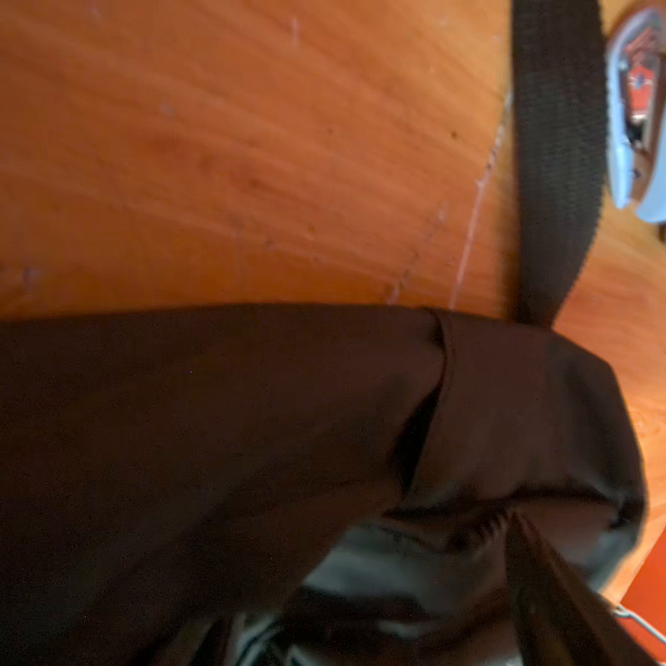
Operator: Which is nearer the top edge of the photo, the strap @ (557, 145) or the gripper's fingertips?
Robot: the strap @ (557, 145)
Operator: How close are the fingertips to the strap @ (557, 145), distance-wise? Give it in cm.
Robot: 12.3 centimetres
